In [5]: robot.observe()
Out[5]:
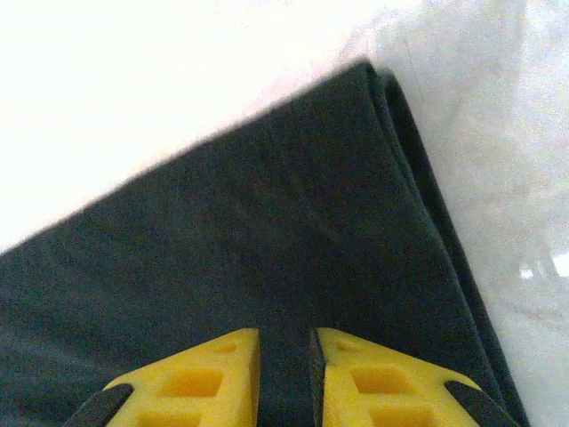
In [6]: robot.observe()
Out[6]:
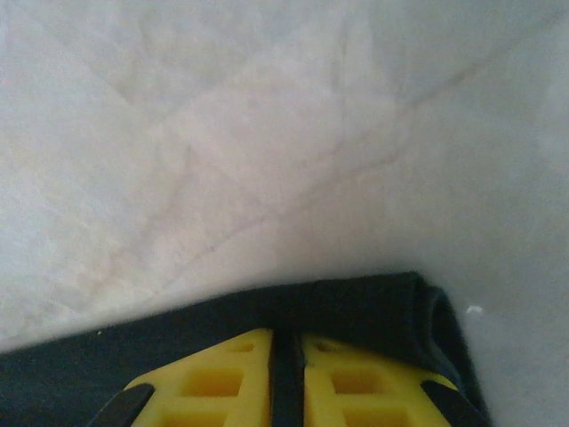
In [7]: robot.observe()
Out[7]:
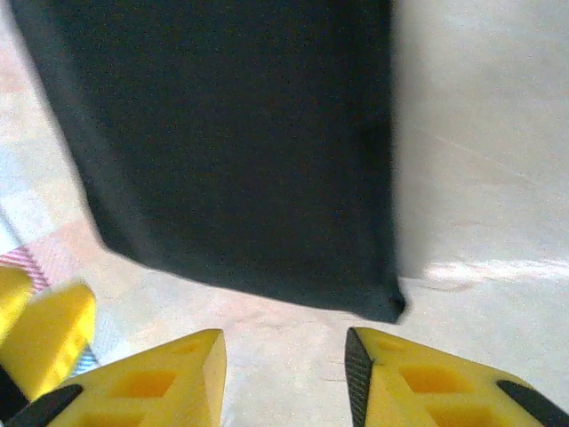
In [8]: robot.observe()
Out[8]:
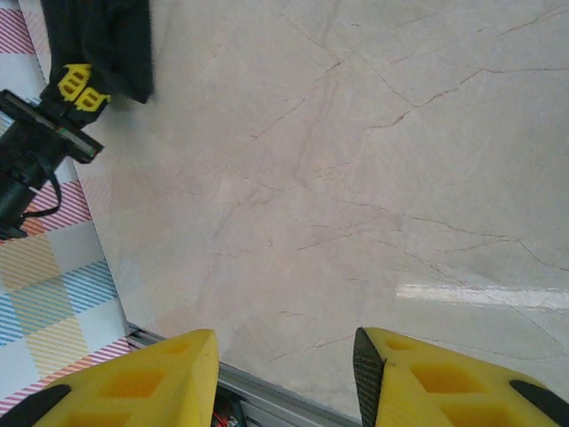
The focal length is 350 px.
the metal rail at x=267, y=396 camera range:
38.9 cm
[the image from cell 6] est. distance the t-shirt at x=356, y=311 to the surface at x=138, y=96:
7.1 cm
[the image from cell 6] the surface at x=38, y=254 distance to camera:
12.6 cm
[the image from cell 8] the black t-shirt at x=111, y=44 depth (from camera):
35.5 cm
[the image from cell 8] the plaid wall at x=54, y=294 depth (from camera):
67.3 cm
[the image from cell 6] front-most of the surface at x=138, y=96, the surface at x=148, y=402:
The surface at x=148, y=402
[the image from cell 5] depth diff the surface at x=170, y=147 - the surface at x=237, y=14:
2.2 cm
